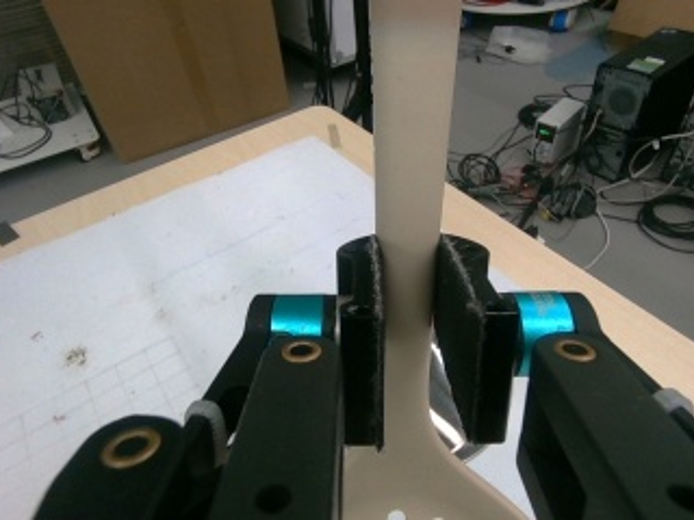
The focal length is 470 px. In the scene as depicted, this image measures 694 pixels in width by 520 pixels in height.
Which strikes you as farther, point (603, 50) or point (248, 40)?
point (603, 50)

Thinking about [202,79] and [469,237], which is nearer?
[469,237]

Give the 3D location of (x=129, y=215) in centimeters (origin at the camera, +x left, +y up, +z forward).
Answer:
(24.3, 5.0, 53.1)

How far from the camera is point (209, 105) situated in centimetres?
189.5

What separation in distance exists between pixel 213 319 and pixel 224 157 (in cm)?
28.9

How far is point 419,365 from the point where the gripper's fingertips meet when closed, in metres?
0.02

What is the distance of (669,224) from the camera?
1369mm

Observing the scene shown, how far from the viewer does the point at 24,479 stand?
0.32 metres

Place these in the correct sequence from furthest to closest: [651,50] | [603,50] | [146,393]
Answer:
[603,50] > [651,50] > [146,393]

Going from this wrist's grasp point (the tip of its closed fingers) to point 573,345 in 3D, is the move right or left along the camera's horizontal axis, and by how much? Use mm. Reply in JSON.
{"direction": "right", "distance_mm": 21}

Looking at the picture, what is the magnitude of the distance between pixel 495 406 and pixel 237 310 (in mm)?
359

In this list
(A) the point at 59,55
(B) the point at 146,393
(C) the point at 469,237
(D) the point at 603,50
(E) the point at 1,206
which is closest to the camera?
(B) the point at 146,393

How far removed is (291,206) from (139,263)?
164 millimetres

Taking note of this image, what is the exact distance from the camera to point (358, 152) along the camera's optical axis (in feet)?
2.01

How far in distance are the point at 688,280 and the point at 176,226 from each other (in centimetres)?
131.2

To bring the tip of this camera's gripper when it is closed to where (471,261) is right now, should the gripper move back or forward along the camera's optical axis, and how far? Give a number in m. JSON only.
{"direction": "back", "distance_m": 0.020}

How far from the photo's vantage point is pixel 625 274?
4.148 ft

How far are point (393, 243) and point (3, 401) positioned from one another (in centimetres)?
40.4

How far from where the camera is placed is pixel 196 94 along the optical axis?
1846 mm

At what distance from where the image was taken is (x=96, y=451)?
0.05m

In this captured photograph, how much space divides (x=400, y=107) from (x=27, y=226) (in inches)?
23.93

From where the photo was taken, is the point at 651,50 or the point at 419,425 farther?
the point at 651,50

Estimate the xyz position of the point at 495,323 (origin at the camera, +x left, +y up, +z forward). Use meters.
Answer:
(-0.024, -0.010, 0.074)

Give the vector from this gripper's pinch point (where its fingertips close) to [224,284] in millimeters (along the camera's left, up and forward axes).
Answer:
(125, -17, 329)

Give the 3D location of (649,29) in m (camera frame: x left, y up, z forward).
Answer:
(-1.393, 1.064, 2.110)

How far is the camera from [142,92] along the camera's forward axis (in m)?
1.75

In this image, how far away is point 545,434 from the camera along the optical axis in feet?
0.22
